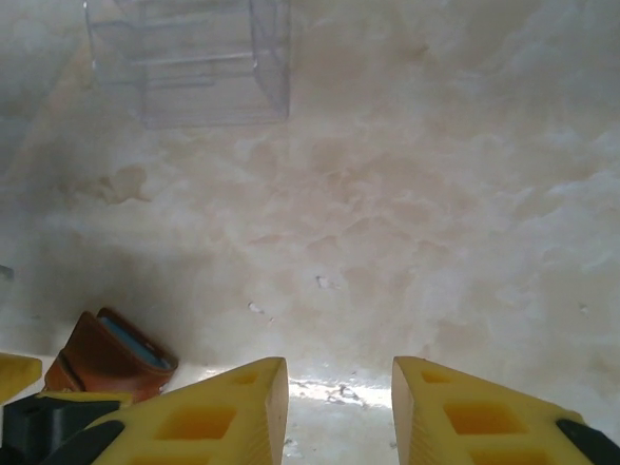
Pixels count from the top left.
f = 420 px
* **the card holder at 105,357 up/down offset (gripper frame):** Down by 13.1 centimeters.
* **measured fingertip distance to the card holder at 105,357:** 24.7 centimeters.
